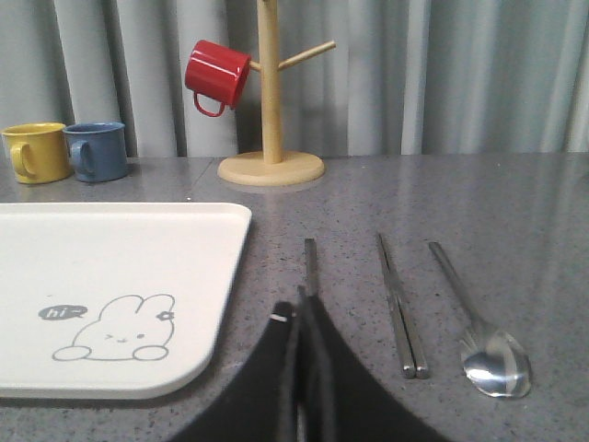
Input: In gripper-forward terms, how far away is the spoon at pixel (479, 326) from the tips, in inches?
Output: 5.9 inches forward.
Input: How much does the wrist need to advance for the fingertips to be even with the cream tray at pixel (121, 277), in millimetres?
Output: The cream tray at pixel (121, 277): 214 millimetres.
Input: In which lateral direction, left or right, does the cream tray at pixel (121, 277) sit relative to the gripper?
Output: Left, no doubt.
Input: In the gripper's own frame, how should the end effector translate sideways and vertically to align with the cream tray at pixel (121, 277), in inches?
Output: It's 5.4 inches to the left and 4.0 inches down in the gripper's frame.
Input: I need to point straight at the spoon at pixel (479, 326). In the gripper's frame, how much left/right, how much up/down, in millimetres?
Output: In the gripper's frame, pointing the fingers straight at the spoon at pixel (479, 326) calls for a shift of 115 millimetres to the right and 100 millimetres down.
